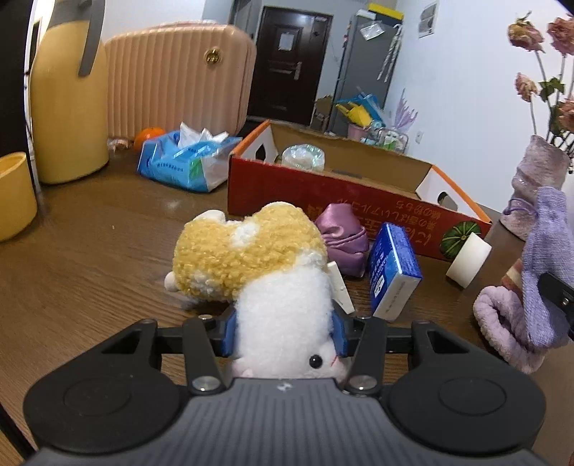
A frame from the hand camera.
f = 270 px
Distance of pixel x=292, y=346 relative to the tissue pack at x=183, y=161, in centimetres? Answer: 29.6 cm
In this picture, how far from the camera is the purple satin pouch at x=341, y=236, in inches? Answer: 9.0 in
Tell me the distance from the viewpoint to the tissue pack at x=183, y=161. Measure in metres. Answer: 0.323 m
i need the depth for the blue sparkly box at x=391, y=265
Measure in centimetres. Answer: 19.4 cm
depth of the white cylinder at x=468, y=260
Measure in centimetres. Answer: 23.8 cm
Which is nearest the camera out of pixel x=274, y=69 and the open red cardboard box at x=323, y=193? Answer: the open red cardboard box at x=323, y=193
